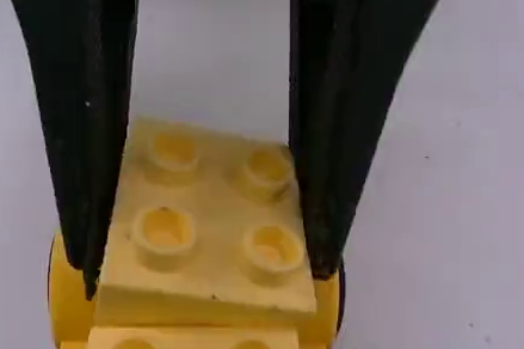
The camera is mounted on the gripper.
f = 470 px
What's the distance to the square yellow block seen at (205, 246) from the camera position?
Around 7.2 centimetres.
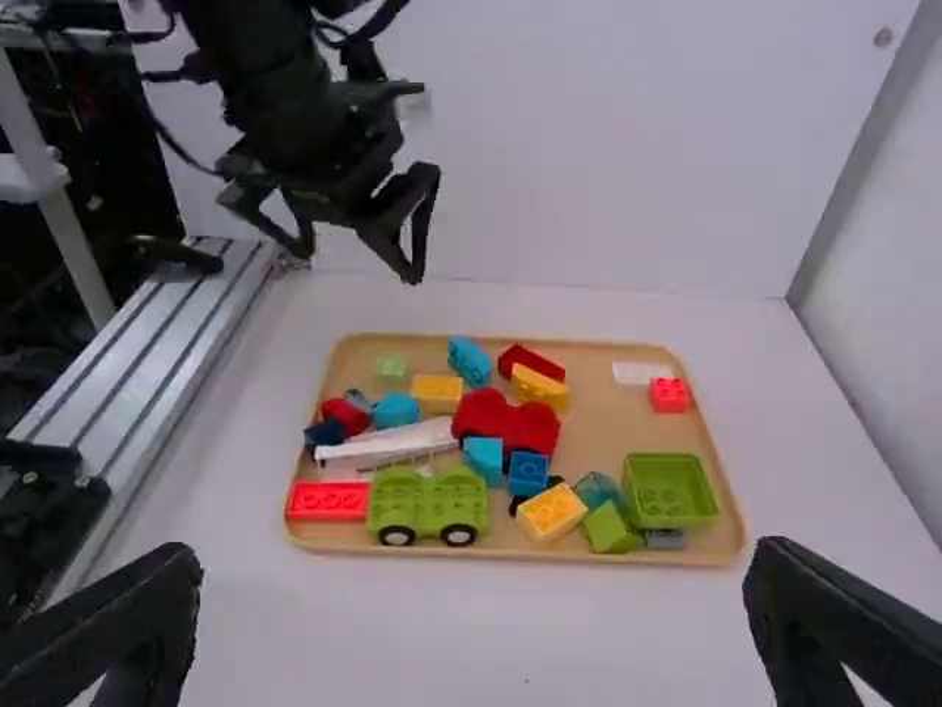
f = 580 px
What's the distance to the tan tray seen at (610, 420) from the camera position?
Around 57.1 centimetres.
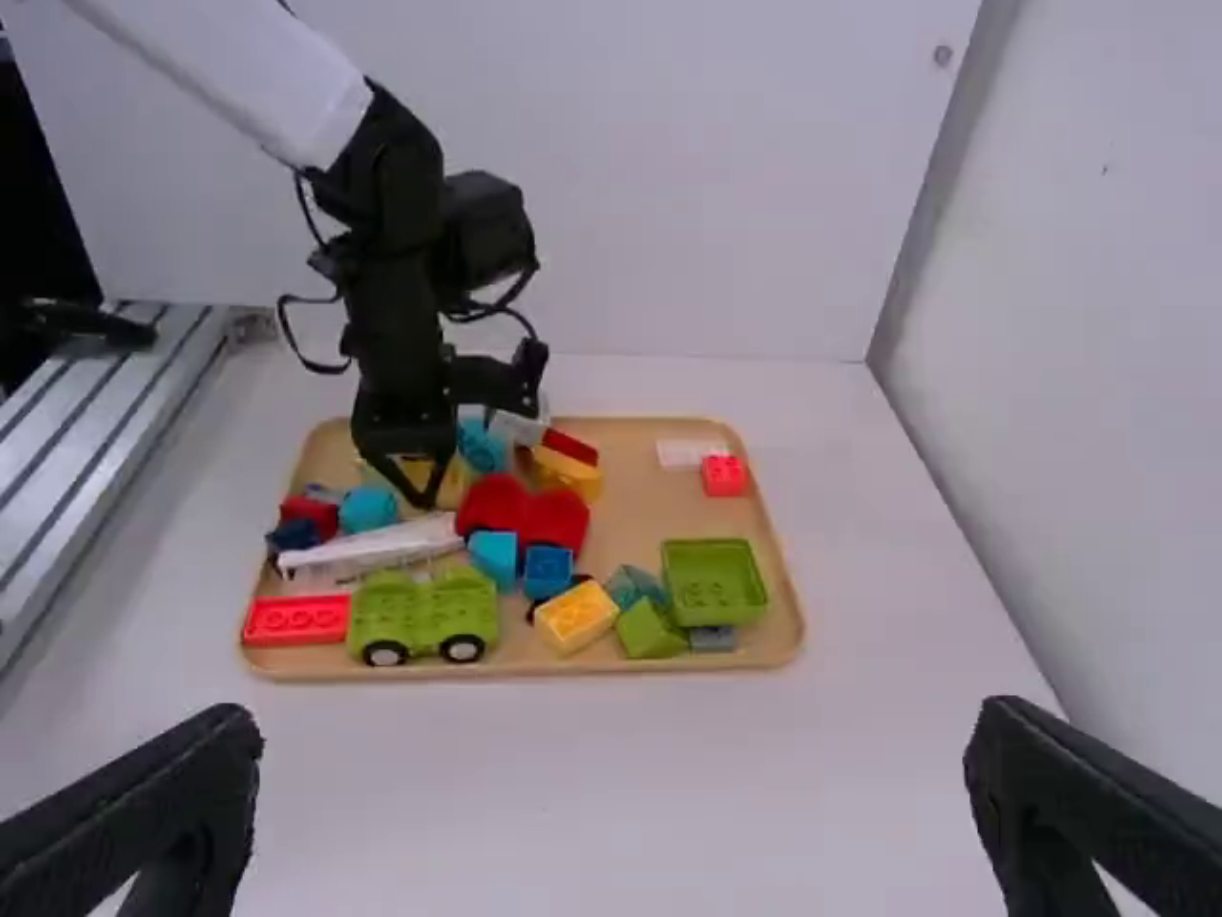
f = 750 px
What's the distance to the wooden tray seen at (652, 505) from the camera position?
Around 61.9 centimetres.
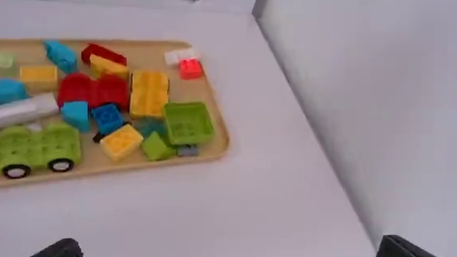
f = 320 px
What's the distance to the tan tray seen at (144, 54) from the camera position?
Around 57.3 centimetres.
